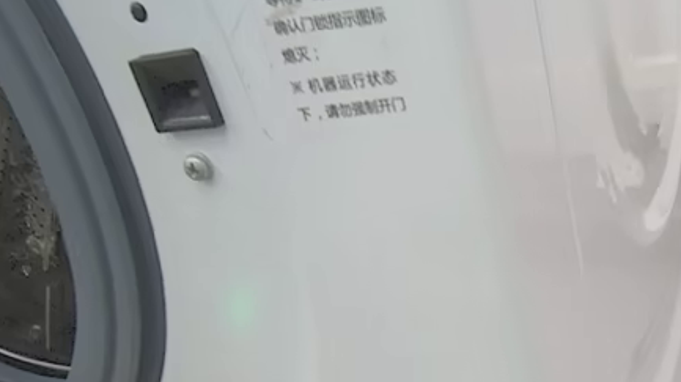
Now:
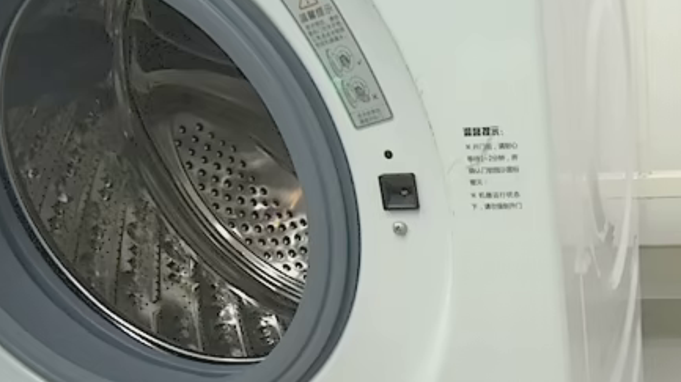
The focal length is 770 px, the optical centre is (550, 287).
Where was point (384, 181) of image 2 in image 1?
[145, 71]
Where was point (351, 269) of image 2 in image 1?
[142, 252]
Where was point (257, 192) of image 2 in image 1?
hidden
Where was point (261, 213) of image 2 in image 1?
hidden
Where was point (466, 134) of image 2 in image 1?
out of view
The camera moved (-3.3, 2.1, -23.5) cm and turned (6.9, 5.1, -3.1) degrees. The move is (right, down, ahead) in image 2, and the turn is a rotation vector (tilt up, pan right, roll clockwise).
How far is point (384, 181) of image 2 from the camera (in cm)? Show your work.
In image 1: (145, 71)
Lens distortion: small
Without the rotation = (145, 71) rotated by (-6.9, -5.1, 3.1) degrees = (77, 136)
Parallax in x = 77 - 384 = -307 px
Pixels from centre = 77 - 550 = -473 px
Depth = (focal length * move right - pixels from centre * move ahead) / parallax = (770 * (-3.3) - (-473) * (-23.5)) / (-307) = (-2541 - 11115.5) / (-307) = -13656.5 / (-307) = 44.5 cm
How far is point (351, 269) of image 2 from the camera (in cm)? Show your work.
In image 1: (142, 252)
Lens distortion: small
Without the rotation = (142, 252) rotated by (-6.9, -5.1, 3.1) degrees = (50, 320)
Parallax in x = 50 - 351 = -301 px
Pixels from centre = 50 - 550 = -500 px
Depth = (focal length * move right - pixels from centre * move ahead) / parallax = (770 * (-3.3) - (-500) * (-23.5)) / (-301) = (-2541 - 11750) / (-301) = -14291 / (-301) = 47.5 cm
